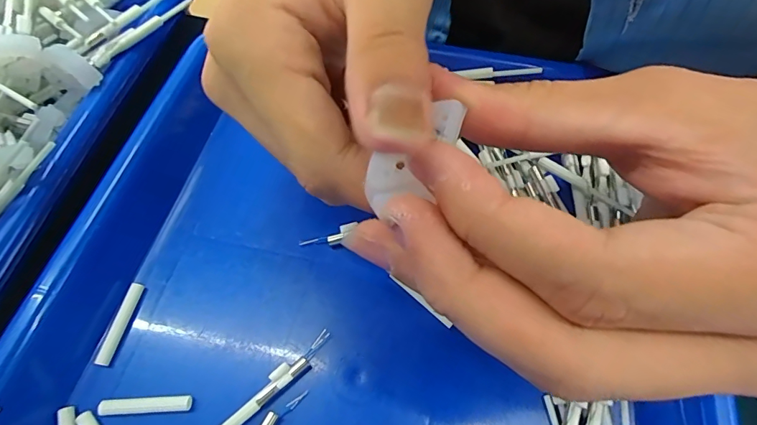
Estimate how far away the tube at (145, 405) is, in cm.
16.1
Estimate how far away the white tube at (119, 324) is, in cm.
17.6
